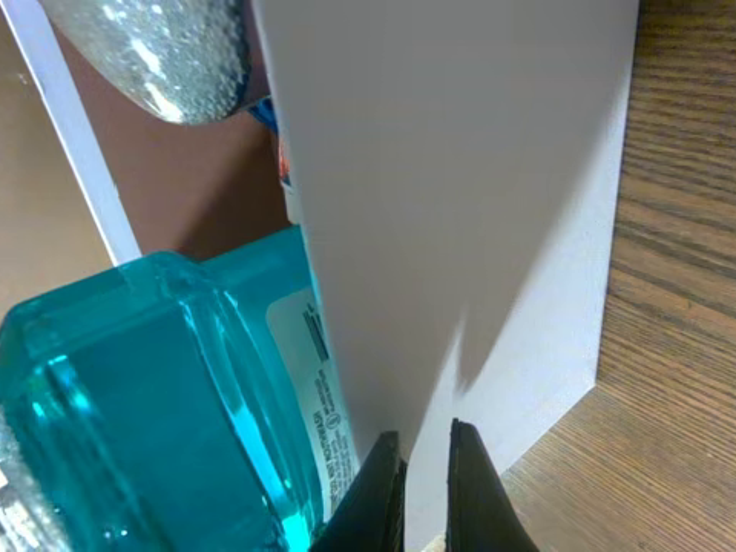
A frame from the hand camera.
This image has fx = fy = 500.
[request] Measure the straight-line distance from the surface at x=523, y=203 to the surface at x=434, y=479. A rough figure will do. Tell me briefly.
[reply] About 0.06 m, straight-line.
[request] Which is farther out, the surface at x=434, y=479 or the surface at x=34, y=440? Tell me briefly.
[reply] The surface at x=434, y=479 is deeper.
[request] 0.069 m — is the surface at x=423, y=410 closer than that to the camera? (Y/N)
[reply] N.
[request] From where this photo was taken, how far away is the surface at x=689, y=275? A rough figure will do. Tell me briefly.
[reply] I'd say 0.12 m.
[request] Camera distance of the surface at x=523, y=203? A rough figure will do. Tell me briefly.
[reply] The surface at x=523, y=203 sits about 0.10 m away.
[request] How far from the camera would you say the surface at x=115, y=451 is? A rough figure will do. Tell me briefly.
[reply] The camera is 0.09 m from the surface at x=115, y=451.
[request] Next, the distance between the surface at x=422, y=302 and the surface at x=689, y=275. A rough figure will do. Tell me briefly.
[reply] ~0.08 m
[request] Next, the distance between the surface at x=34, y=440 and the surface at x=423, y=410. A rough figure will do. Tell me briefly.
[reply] About 0.07 m.
